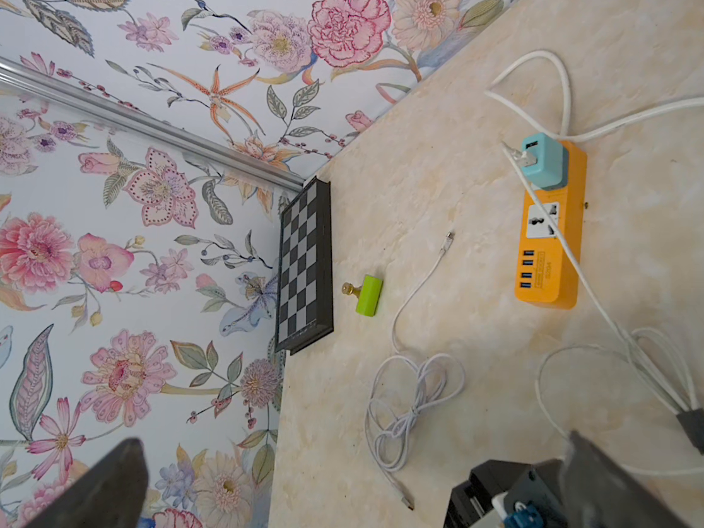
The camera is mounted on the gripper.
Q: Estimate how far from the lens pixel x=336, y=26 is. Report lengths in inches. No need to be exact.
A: Approx. 26 inches
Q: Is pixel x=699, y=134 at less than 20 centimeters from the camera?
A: No
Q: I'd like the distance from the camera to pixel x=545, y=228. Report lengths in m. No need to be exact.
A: Approx. 0.42 meters
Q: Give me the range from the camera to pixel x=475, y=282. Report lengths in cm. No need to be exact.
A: Approx. 52 centimeters
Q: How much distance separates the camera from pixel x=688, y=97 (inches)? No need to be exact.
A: Approx. 14 inches
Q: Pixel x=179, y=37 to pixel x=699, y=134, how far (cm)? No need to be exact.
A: Approx. 72 centimeters
